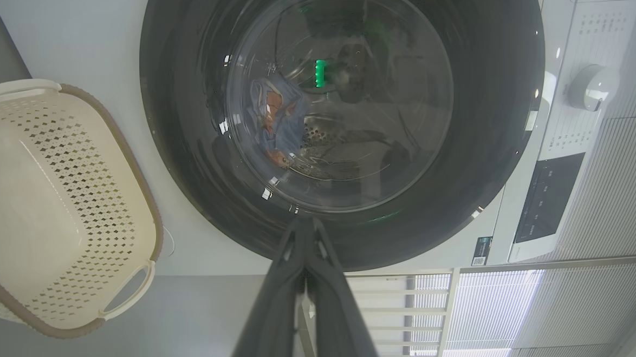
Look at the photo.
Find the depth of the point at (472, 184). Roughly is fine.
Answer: 35cm
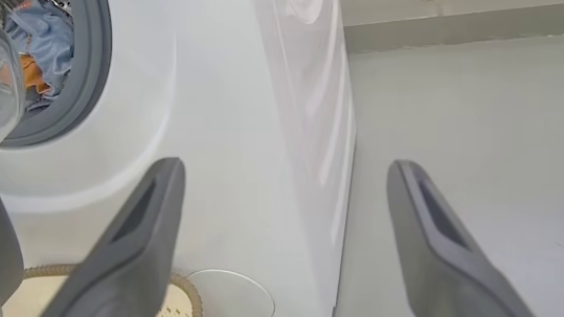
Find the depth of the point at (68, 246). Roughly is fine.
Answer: 58cm
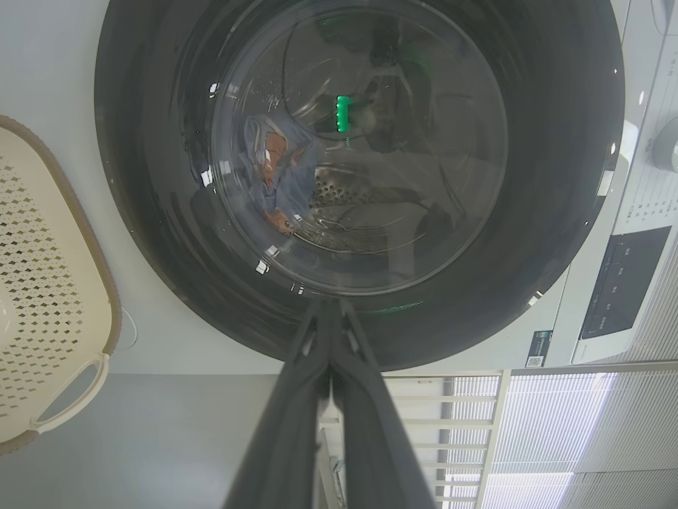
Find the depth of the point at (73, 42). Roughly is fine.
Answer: 32cm
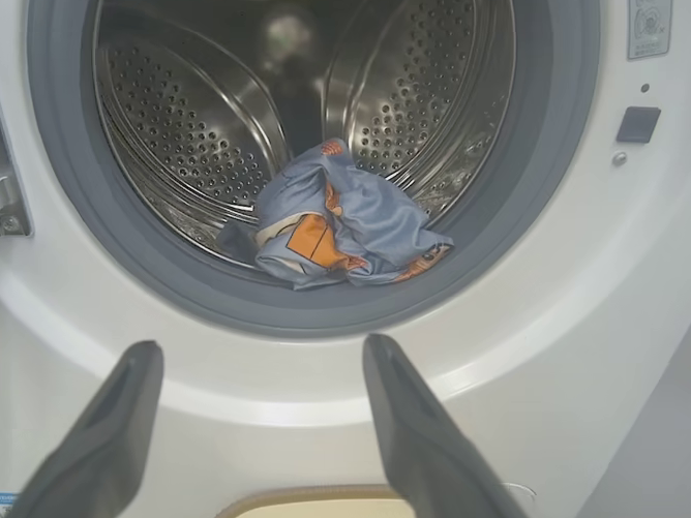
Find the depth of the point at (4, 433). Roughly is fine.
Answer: 37cm
